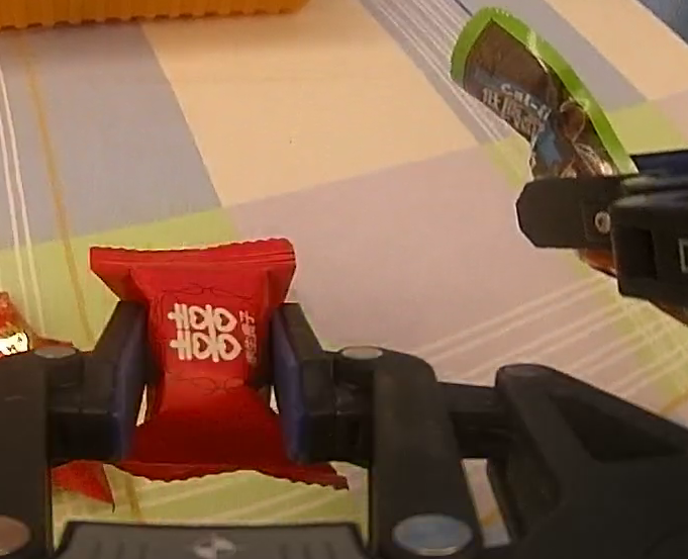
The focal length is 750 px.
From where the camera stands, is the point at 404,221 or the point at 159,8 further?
the point at 159,8

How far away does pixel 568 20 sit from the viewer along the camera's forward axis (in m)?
0.500

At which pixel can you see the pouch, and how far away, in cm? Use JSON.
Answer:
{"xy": [530, 93], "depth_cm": 20.7}

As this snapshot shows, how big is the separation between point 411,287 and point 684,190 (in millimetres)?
183

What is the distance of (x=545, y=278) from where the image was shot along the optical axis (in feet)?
1.106

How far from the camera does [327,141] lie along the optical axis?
0.370 metres

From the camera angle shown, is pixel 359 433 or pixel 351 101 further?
pixel 351 101

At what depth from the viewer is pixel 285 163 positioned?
354 mm

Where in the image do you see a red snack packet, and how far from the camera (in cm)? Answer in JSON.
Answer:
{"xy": [200, 341], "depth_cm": 13.7}

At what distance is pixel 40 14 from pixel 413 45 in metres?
0.220

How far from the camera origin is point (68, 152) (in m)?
0.331

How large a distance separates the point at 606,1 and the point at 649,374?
1.116 feet

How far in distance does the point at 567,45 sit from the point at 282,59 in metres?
0.201

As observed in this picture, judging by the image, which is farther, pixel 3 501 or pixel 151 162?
pixel 151 162

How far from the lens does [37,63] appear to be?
1.201ft

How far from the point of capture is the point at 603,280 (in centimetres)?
34.3

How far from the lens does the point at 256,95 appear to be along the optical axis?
0.382 metres

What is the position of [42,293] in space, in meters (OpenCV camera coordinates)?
(-0.116, 0.008, 0.279)

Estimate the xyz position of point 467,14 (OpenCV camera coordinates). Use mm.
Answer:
(86, -173, 479)
